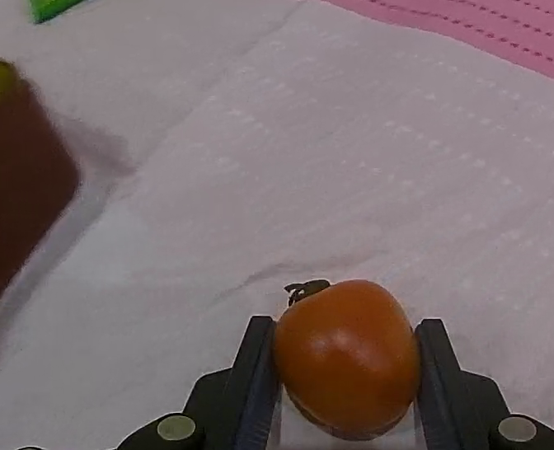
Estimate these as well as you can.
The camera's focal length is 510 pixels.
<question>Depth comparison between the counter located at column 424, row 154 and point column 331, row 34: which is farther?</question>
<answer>Point column 331, row 34 sits farther back.</answer>
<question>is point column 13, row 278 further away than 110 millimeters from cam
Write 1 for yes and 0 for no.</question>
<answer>1</answer>
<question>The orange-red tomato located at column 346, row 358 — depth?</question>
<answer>It's roughly 10.1 centimeters from the lens.</answer>
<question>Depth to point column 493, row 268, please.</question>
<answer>14.0 centimeters, roughly.</answer>
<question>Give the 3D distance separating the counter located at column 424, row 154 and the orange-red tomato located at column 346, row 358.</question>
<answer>Around 9.1 centimeters, point to point.</answer>
